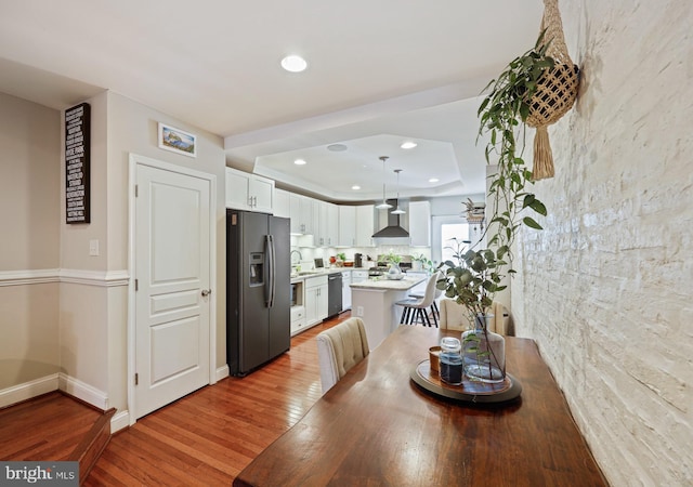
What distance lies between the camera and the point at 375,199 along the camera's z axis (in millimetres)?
7098

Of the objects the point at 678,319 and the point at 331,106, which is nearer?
the point at 678,319

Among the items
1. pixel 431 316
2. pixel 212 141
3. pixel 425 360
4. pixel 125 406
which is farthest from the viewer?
pixel 431 316

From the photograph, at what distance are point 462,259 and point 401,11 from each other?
127 centimetres

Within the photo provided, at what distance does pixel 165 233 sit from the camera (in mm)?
2596

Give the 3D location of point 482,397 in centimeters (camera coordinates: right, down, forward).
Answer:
(47, 54, 107)

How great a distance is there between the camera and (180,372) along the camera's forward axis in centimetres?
271

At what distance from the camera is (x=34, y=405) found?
97.3 inches

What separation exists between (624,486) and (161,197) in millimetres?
2991

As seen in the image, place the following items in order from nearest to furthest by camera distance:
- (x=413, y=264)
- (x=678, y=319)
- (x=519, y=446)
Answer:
(x=678, y=319)
(x=519, y=446)
(x=413, y=264)

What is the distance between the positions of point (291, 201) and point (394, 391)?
4.37 m

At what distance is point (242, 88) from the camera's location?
7.38 feet

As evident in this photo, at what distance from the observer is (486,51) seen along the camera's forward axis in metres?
1.82

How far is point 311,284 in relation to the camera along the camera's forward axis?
4.94 metres

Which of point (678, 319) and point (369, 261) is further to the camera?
point (369, 261)

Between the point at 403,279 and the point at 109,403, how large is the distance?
3505 millimetres

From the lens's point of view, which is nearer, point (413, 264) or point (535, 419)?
point (535, 419)

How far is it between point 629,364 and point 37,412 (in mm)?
3586

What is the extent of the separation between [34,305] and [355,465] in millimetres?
3209

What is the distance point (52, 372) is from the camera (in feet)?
8.76

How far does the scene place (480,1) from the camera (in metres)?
1.46

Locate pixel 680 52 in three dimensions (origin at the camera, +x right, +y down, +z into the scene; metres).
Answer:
(0.52, -0.30, 0.48)

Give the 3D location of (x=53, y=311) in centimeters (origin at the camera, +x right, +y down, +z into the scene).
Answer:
(-254, 59, 267)
